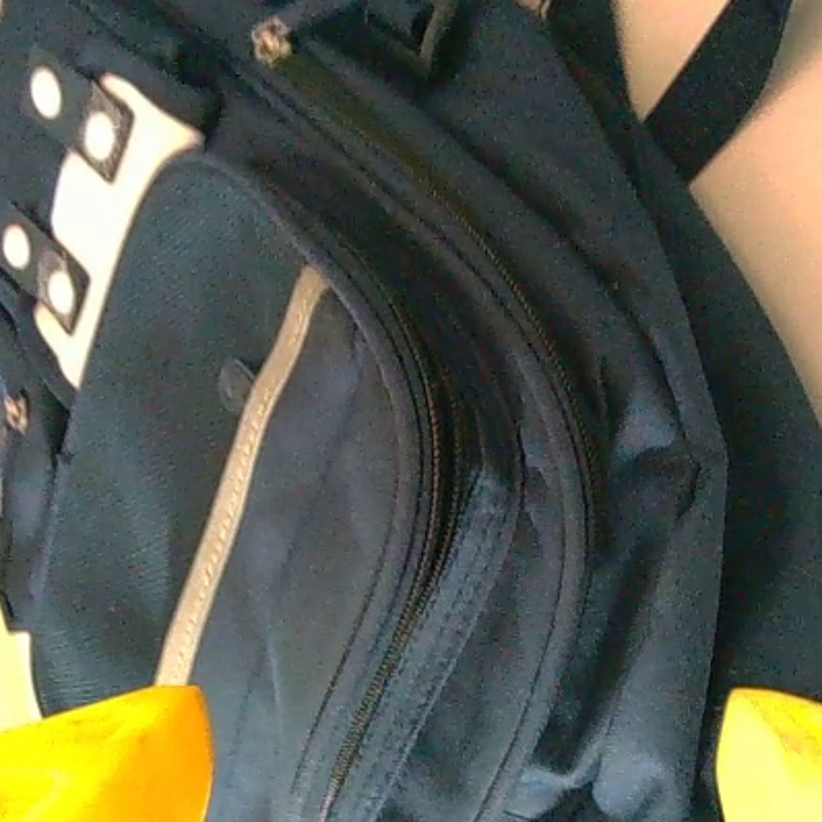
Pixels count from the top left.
> Gripper needs to go left or right to reach the backpack located at (331, 432)?
left
> Along the tool's pointing axis, how far past the tip is the backpack located at (331, 432)? A rough figure will do. Spell it out.
four inches
